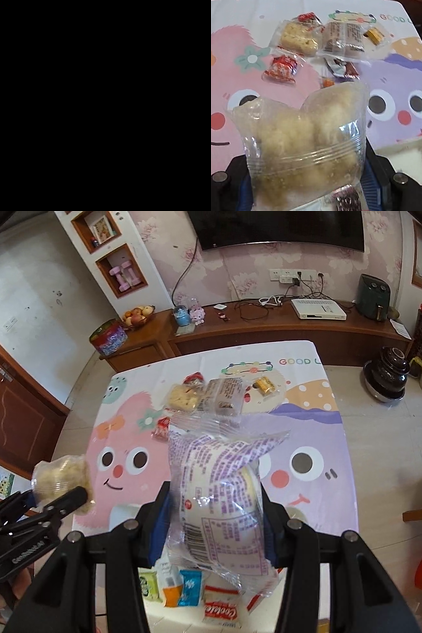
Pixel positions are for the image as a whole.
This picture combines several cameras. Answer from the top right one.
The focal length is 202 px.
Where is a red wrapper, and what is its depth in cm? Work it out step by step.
Position in the image: (281, 70)
Endpoints: (269, 66), (296, 71)
Span in pixels = sqrt((296 - 269)^2 + (71 - 66)^2) = 27 px
Actual span: about 5.2 cm
Distance = focal length * actual span / span in pixels = 202 * 5.2 / 27 = 38.9 cm
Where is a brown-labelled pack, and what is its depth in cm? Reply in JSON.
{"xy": [346, 41], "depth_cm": 38.7}
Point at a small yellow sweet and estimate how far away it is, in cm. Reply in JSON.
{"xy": [375, 36], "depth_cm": 44.9}
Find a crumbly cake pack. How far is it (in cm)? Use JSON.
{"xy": [296, 37], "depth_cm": 41.0}
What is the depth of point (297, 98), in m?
0.377
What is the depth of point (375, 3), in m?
0.542
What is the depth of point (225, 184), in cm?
7.1
